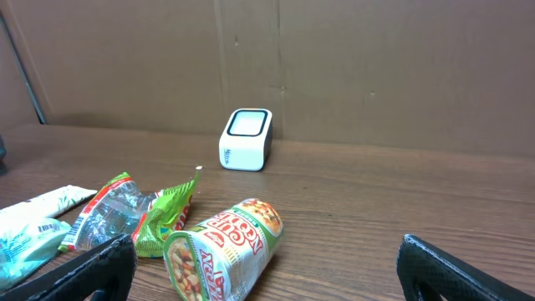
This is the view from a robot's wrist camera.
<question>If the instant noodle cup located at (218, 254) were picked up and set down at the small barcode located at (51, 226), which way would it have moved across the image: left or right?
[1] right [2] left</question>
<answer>2</answer>
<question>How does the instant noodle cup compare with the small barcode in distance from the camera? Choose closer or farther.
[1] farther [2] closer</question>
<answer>2</answer>
